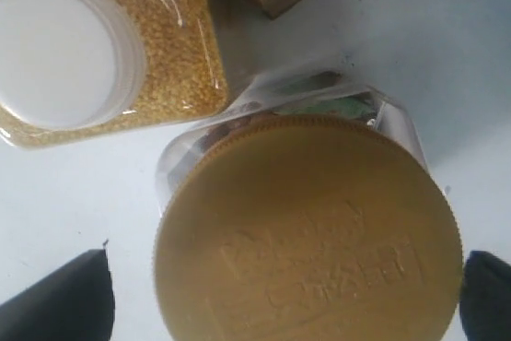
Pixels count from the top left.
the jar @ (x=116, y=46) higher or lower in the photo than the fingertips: higher
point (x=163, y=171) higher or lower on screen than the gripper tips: higher
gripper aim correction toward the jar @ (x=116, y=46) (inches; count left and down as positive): (1.9, -2.3)
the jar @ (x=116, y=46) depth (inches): 4.9
